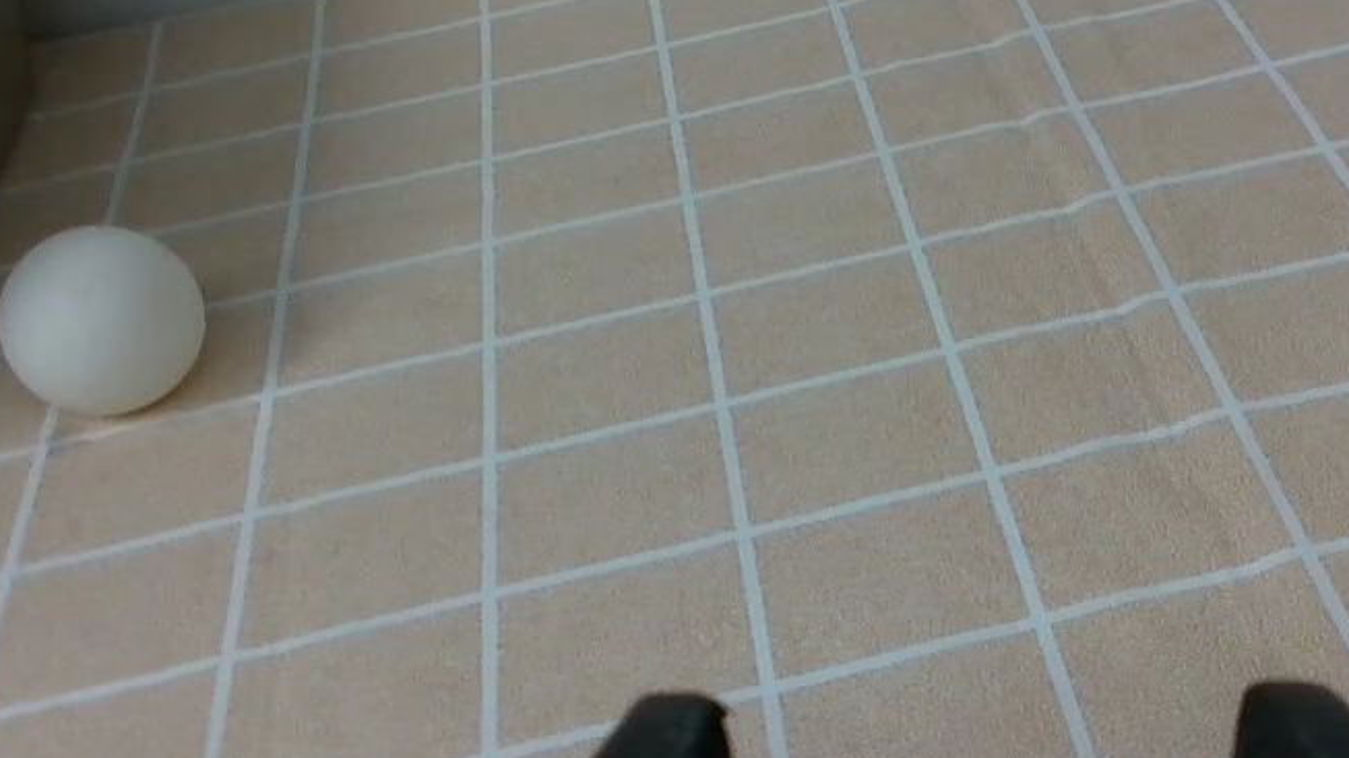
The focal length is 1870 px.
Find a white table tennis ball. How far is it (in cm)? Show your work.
Pixel: (104, 292)
Opposite edges: (101, 228), (101, 414)
Size in the image = 414 − 228 = 186 px
Real size ≈ 3.9 cm
Depth = focal length × real size ÷ size in the image = 1870 × 3.9 ÷ 186 = 39.2 cm
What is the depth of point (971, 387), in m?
0.38
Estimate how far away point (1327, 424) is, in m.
0.35
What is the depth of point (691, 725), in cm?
10.8
